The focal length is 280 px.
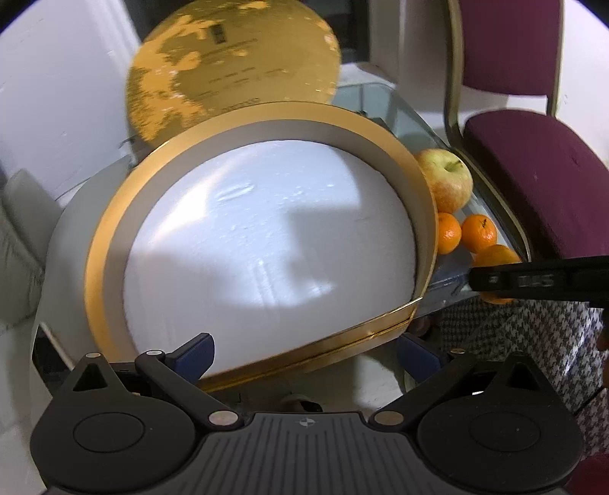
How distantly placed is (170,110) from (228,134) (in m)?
0.120

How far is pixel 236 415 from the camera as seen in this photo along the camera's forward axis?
0.061 m

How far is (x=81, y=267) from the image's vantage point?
1.053 feet

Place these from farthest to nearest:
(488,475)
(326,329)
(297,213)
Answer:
1. (297,213)
2. (326,329)
3. (488,475)

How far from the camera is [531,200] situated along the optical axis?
1.024 feet

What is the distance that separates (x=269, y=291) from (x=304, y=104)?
232mm

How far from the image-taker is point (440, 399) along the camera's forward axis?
6.6 centimetres

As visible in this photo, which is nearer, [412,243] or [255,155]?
[412,243]

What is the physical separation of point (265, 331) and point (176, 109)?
35.2 cm

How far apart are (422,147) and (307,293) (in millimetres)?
348

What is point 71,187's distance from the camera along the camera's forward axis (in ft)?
1.531

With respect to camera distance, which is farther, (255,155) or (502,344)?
(255,155)

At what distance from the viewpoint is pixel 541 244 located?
0.987 ft

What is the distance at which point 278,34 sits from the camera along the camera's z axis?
335 mm

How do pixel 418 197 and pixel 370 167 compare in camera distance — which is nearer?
pixel 418 197

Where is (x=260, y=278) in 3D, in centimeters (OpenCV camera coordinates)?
(-4.6, 1.3, 27.1)

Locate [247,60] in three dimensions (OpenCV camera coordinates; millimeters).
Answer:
(-93, -315, 340)

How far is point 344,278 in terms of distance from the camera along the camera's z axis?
0.260m

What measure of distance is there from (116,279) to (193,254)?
107mm

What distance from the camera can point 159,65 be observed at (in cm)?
32.5

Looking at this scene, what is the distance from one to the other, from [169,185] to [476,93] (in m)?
0.612

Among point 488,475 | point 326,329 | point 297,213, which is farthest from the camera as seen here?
point 297,213

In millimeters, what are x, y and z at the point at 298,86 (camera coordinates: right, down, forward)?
(-14, -267, 358)
